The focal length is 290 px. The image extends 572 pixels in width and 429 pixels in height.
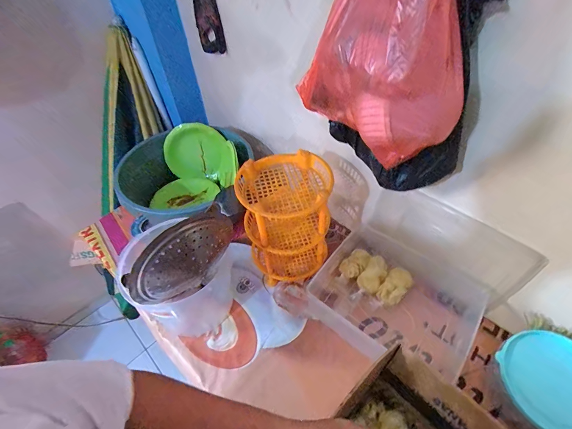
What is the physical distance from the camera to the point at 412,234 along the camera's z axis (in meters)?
0.783

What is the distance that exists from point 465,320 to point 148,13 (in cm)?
130.4

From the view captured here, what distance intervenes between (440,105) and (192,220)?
42.1cm

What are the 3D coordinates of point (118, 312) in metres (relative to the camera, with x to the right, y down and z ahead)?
(-0.886, 0.515, 1.517)

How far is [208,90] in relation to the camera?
1148mm

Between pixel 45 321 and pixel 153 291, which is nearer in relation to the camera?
pixel 153 291

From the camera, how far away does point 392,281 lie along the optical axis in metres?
0.789

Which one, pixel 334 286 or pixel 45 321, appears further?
pixel 45 321

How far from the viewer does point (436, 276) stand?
79.0 cm

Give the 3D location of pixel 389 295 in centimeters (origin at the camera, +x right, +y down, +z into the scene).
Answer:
(27.9, 21.9, 77.6)

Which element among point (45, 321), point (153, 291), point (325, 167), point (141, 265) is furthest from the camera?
point (45, 321)

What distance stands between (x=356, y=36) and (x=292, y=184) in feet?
1.185

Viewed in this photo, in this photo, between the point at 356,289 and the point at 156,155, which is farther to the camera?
the point at 156,155

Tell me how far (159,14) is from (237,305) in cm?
99.3

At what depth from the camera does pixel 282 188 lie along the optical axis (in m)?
0.706

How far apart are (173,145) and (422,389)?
0.985 metres

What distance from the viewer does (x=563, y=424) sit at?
21.04 inches

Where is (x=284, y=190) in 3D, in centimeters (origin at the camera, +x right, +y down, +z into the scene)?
(-0.4, -5.8, 70.0)

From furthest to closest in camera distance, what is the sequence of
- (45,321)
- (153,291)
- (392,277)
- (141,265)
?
(45,321) > (392,277) > (153,291) > (141,265)

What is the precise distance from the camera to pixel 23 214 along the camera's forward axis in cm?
119.1

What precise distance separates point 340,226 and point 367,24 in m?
0.677

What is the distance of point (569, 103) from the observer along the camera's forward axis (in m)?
0.426

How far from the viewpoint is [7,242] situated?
117.5cm
